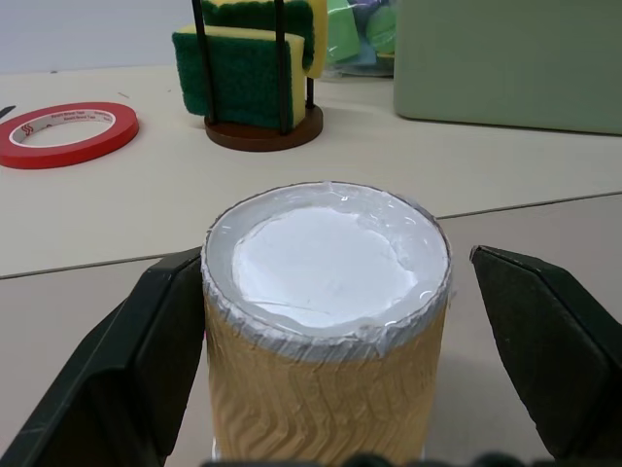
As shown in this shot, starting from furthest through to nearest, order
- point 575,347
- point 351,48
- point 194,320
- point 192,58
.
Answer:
point 351,48 > point 192,58 > point 194,320 > point 575,347

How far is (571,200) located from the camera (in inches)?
9.67

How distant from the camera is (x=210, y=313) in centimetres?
7.8

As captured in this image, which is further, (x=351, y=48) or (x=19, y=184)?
(x=351, y=48)

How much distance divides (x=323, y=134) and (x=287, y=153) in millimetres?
47

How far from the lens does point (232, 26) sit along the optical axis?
0.945ft

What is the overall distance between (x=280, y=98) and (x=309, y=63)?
0.124ft

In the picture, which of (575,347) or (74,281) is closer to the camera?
(575,347)

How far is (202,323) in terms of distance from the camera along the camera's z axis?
3.54 inches

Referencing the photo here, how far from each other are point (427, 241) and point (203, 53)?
270mm

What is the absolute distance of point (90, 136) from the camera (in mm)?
336

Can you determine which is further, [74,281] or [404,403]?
[74,281]

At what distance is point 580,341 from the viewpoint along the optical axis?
0.062m

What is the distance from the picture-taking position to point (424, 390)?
0.273 ft

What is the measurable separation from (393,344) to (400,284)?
1.3 centimetres

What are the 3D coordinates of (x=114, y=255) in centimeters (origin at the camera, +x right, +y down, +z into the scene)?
(-10.6, 1.1, 20.7)

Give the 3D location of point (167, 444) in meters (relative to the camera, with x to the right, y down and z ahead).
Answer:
(-0.026, 0.038, 0.070)

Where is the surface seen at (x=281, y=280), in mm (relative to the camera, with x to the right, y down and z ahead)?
(-6, 9, 77)

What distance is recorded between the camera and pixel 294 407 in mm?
69

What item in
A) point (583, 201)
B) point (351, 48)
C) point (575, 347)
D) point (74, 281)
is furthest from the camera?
point (351, 48)

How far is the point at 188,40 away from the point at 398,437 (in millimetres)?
306

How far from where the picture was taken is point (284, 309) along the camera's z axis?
0.071m

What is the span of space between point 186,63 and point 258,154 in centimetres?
9.1
